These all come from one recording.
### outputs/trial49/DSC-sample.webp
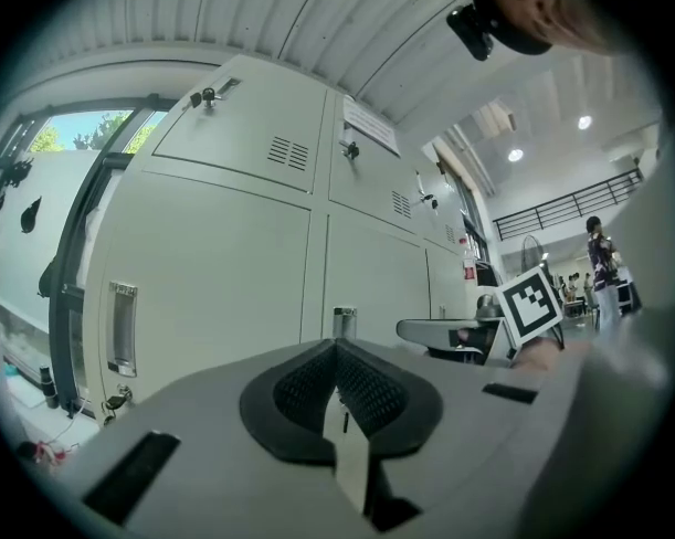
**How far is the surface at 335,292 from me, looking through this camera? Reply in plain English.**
The surface at 335,292 sits 250 millimeters from the camera.

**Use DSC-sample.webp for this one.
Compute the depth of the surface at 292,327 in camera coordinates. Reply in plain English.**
The camera sees the surface at 292,327 at a depth of 207 millimeters.

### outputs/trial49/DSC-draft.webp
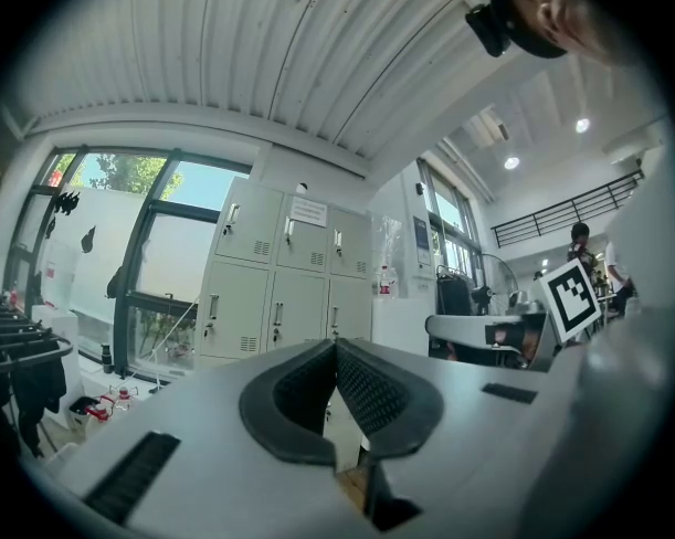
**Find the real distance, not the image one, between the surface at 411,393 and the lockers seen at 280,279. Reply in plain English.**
As the crow flies, the surface at 411,393 to the lockers seen at 280,279 is 786 millimeters.

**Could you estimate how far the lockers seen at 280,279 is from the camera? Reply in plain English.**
The lockers seen at 280,279 has a depth from the camera of 778 millimeters.

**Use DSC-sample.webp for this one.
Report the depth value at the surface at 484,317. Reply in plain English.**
Seen from the camera, the surface at 484,317 lies at a depth of 152 millimeters.

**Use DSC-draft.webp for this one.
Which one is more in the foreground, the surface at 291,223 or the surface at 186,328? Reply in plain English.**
When the surface at 291,223 and the surface at 186,328 are compared by distance to the camera, the closer is the surface at 291,223.

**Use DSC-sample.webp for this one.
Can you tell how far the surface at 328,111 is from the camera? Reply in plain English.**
In camera coordinates, the surface at 328,111 has a depth of 321 millimeters.

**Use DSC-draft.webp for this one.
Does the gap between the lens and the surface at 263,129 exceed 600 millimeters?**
Yes

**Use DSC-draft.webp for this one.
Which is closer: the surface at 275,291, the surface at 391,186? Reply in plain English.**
Looking at the surface at 275,291 and the surface at 391,186, what sits nearer the lens is the surface at 275,291.

